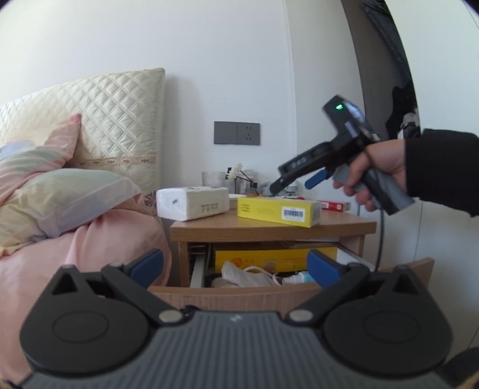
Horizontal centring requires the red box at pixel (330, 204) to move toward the left.
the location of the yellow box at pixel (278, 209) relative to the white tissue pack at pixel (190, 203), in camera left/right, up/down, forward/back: 15.6 centimeters right, 1.2 centimeters down and 0.1 centimeters back
